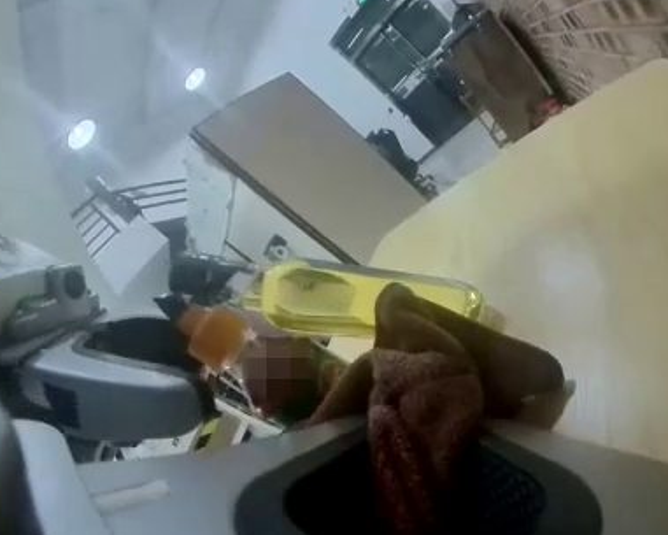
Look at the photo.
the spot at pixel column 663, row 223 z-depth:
3.0 in
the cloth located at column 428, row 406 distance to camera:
2.9 in
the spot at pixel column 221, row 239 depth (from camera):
92.1 in
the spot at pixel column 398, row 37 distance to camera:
150.1 in
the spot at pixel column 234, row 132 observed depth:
63.3 in
